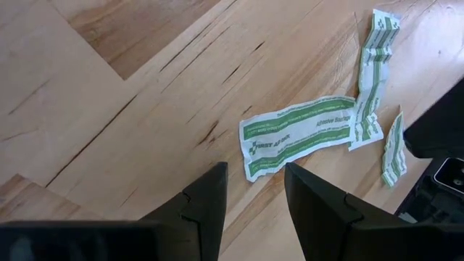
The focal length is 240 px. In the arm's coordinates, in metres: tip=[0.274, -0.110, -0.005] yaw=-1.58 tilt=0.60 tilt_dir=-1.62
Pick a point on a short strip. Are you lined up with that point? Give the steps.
Short strip: pixel (393, 151)
Where the gripper would land if lowered vertically: (251, 170)
Error right in the image ≈ 0.147 m
Error up in the image ≈ -0.029 m, ignoring height (the point only appears above the landing spot because of the viewpoint)
Image right, in the arm's axes = (cos(yaw), sin(yaw)) = (cos(-1.58), sin(-1.58)) = (-0.009, -1.000)
Image up, in the arm's axes = (-sin(yaw), cos(yaw)) = (1.000, -0.009)
Move = error right × image right + error up × image up = 0.147 × (-0.009, -1.000) + (-0.029) × (1.000, -0.009) = (-0.030, -0.147) m
Goal = tip + move = (0.274, -0.110) + (-0.030, -0.147) = (0.244, -0.257) m
Distance to move = √((-0.030)² + (-0.147)²) = 0.150 m
Lined up (within 0.02 m)? 0.150 ≥ 0.02, so no
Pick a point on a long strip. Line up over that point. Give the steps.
Long strip: pixel (373, 69)
Where the gripper would land if lowered vertically: (251, 170)
Error right in the image ≈ 0.086 m
Error up in the image ≈ 0.042 m
Image right, in the arm's axes = (cos(yaw), sin(yaw)) = (cos(-1.58), sin(-1.58)) = (-0.009, -1.000)
Image up, in the arm's axes = (-sin(yaw), cos(yaw)) = (1.000, -0.009)
Move = error right × image right + error up × image up = 0.086 × (-0.009, -1.000) + 0.042 × (1.000, -0.009) = (0.041, -0.086) m
Goal = tip + move = (0.274, -0.110) + (0.041, -0.086) = (0.315, -0.196) m
Distance to move = √(0.041² + (-0.086)²) = 0.095 m
Lined up already (within 0.02 m)? 0.095 ≥ 0.02, so no
